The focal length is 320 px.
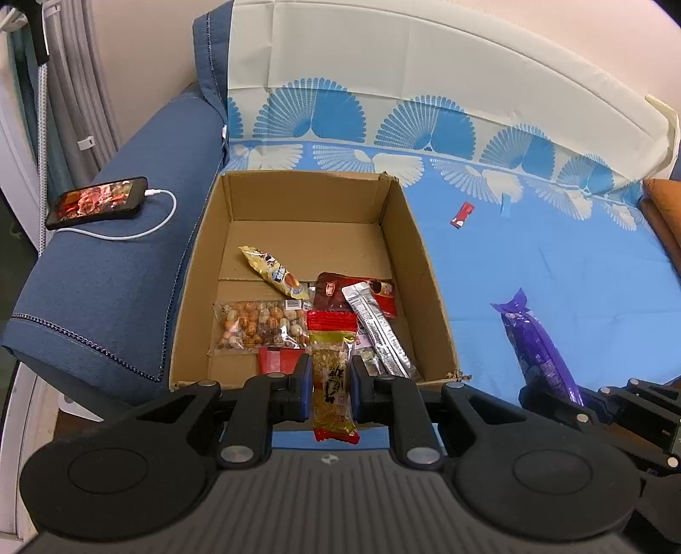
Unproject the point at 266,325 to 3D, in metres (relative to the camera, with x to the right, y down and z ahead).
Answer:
(-0.081, 0.051, 0.385)

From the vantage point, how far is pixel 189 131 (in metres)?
0.524

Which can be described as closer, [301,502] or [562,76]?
[301,502]

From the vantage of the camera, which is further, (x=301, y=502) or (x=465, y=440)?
(x=465, y=440)

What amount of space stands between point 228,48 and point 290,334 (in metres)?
0.625

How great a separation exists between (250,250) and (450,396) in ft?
1.323

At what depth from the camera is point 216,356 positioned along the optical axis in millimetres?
371

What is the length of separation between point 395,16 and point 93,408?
918mm

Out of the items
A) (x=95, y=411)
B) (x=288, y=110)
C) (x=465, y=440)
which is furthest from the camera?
(x=288, y=110)

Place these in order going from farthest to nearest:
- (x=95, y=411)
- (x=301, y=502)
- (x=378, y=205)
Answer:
(x=378, y=205) > (x=95, y=411) > (x=301, y=502)

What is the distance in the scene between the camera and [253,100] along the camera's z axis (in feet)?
2.036

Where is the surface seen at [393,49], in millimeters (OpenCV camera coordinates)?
(141, -532, 563)

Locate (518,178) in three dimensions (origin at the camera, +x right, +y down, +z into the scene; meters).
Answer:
(0.531, -0.301, 0.752)

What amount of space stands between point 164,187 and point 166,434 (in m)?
0.454

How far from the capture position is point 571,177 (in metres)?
0.749

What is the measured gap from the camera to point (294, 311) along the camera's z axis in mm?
399

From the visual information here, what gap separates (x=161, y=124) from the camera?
515 mm

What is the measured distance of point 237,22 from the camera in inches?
19.50

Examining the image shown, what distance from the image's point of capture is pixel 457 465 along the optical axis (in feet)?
0.178

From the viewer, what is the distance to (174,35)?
0.609m

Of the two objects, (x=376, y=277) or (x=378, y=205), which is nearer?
(x=376, y=277)

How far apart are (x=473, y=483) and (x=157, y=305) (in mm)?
404

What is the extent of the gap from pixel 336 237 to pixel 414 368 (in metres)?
0.258
